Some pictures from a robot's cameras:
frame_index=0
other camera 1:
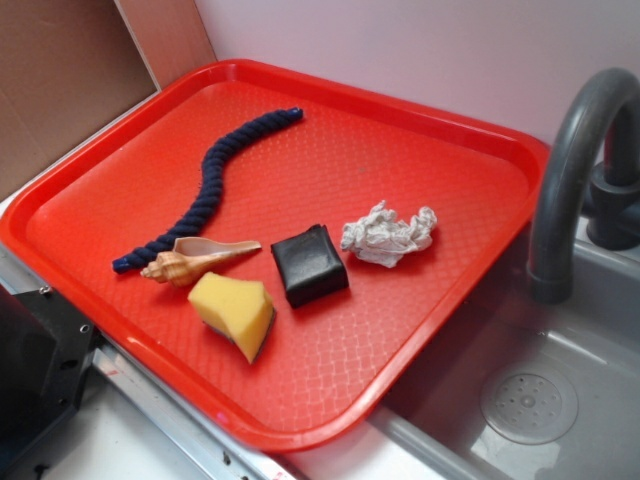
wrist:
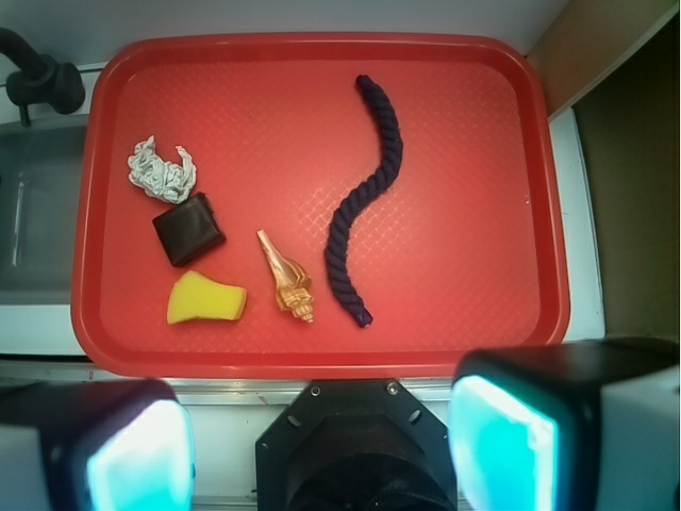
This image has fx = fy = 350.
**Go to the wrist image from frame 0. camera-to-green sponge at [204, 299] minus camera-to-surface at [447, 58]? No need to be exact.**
approx. -2 inches

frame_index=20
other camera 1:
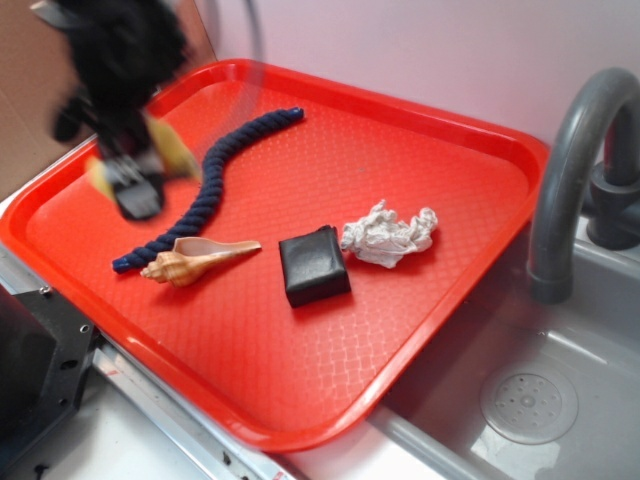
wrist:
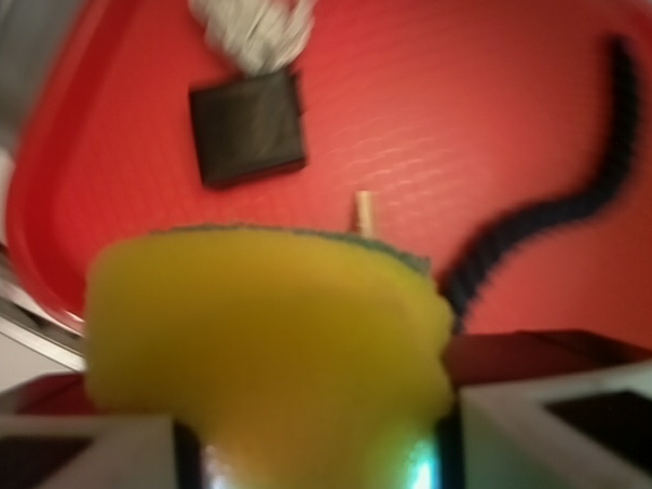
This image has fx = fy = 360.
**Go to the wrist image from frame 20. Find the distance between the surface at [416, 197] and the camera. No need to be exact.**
approx. 7 inches

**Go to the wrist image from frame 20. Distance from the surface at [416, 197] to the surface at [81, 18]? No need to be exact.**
approx. 7 inches

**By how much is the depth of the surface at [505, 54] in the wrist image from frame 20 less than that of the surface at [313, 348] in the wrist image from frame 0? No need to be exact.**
4 inches

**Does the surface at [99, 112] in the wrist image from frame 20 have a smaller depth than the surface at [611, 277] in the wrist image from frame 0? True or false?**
true

